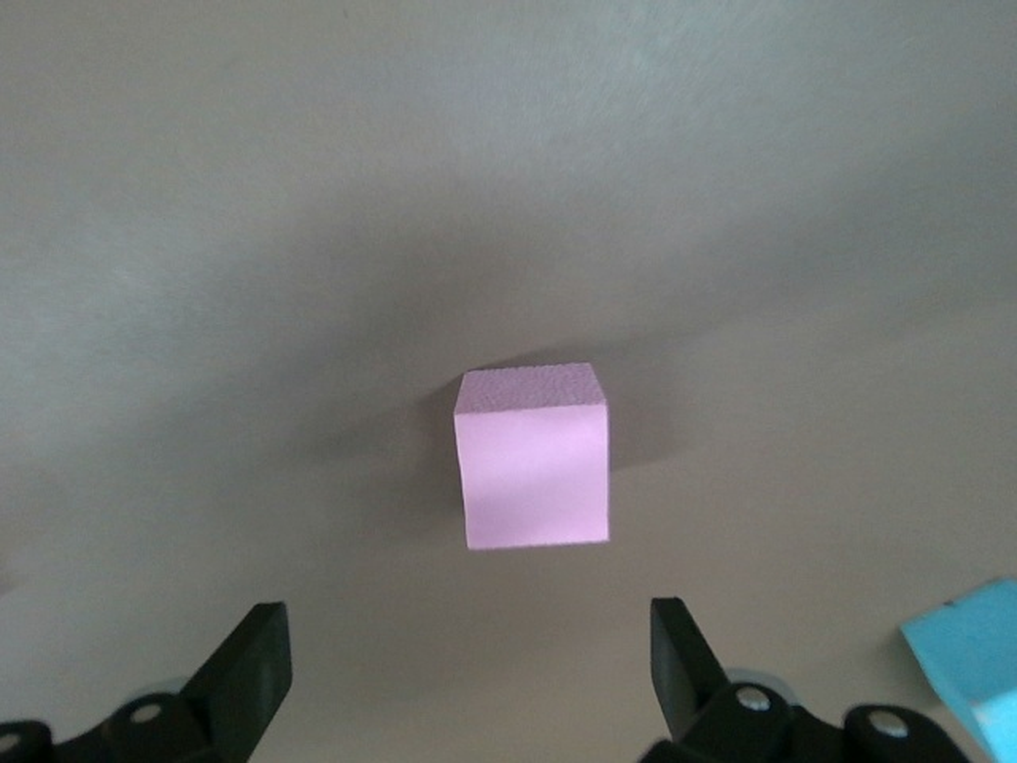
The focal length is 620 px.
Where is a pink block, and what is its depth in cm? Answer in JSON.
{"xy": [531, 425], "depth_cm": 23.5}
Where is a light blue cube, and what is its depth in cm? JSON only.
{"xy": [962, 642], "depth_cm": 32.5}
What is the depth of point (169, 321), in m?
0.287
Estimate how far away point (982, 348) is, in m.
0.291
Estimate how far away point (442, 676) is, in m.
0.360
